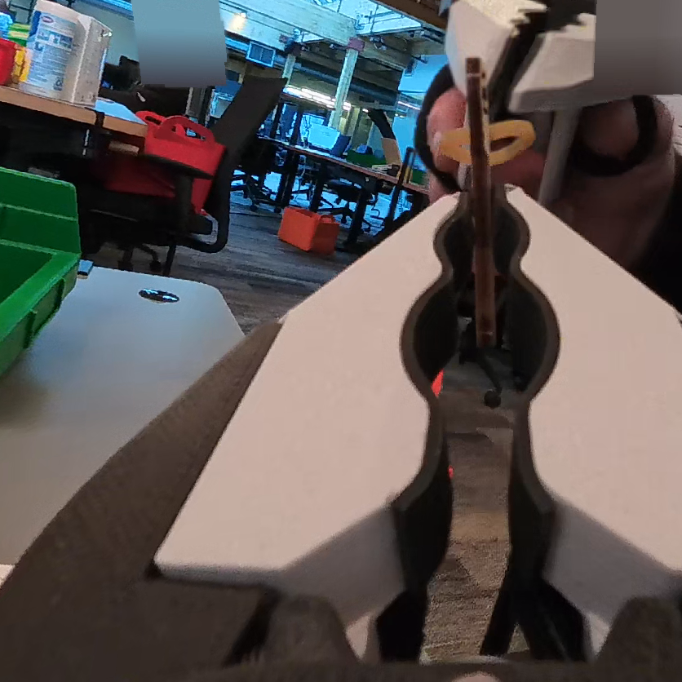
Is the distance from the camera to pixel (382,483) smaller than the distance from the camera to the thin wooden strip located at (480,183)?
[a] Yes
[b] No
a

Is the distance from the camera to pixel (387,614) smaller than the distance from the camera to pixel (226,370)?
[a] No
[b] Yes
a

Is the distance from the camera to pixel (418,270) smaller than the distance from the camera to pixel (501,435)?
[a] No
[b] Yes
b

Is the distance from the camera to pixel (1,493) smaller than the distance from the camera to pixel (170,319)?
[a] Yes
[b] No
a

What's the as-the-crow-flies distance from the thin wooden strip located at (480,183) to pixel (170,319)?
[a] 515 millimeters
[b] 366 millimeters
a

Work out how far pixel (501,435) is from pixel (382,483).
[a] 1628 millimeters
[b] 1086 millimeters
[c] 724 millimeters
[d] 2440 millimeters
d

In three-dimensional space, how far apart are pixel (226,370) and pixel (387,614)?
[a] 355 millimeters
[b] 197 millimeters
b

